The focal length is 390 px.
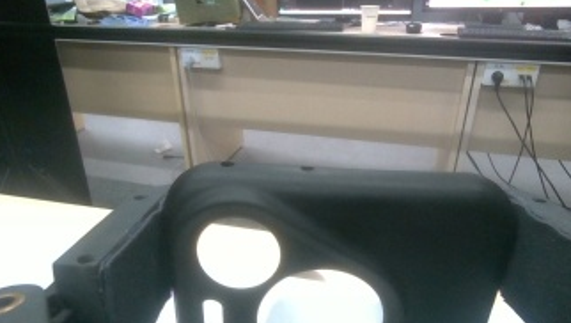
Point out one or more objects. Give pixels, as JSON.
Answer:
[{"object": "black phone case", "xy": [339, 275]}]

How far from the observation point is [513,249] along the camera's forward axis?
0.266 feet

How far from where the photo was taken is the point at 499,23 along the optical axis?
1601mm

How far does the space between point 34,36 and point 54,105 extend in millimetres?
222

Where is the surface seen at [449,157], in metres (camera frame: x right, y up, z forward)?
(0.668, 0.018, 1.545)

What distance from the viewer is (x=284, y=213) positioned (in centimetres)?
7.6

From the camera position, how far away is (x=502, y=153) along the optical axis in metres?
1.443

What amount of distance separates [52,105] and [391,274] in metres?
1.507

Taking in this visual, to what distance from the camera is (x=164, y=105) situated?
1771 mm

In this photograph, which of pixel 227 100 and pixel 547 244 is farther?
pixel 227 100

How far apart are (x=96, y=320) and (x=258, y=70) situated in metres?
1.591

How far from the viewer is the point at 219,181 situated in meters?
0.077

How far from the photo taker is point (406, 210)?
7.7 centimetres

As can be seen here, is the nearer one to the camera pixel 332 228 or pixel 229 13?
pixel 332 228

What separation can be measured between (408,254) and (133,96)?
6.170 ft

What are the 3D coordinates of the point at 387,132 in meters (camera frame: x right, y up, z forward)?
(0.419, 0.119, 1.574)

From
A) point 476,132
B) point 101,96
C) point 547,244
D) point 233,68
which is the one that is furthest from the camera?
point 101,96

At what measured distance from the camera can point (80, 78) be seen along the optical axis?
1.822 meters
